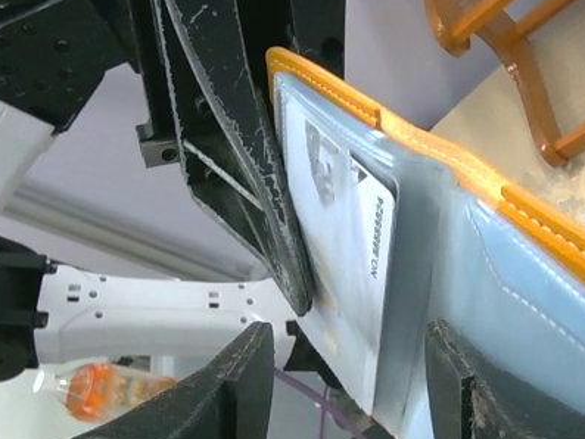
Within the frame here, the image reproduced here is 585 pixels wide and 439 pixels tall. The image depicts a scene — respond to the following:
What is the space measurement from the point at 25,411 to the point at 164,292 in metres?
2.58

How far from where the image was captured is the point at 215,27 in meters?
0.18

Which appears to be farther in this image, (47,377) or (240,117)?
(47,377)

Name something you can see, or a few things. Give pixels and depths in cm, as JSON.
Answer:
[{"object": "white credit card", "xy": [347, 237], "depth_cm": 15.2}, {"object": "pale blue pocket", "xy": [565, 305], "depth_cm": 9.2}]

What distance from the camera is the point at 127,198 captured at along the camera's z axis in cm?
78.1

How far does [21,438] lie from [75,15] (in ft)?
9.19

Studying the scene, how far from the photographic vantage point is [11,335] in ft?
1.37

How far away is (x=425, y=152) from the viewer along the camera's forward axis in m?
0.12

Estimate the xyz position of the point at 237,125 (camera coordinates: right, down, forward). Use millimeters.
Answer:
(-16, -28, 182)

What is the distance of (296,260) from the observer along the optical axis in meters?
0.18

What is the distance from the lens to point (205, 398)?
0.300 ft

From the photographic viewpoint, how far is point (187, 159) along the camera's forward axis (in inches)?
8.71

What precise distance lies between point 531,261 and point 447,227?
1.03 inches

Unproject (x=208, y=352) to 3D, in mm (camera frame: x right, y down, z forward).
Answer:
(-69, 111, 482)

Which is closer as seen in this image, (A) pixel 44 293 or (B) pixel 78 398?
(A) pixel 44 293

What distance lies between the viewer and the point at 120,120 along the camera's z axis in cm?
69.3

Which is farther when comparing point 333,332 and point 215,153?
point 215,153

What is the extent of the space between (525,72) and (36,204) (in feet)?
1.94
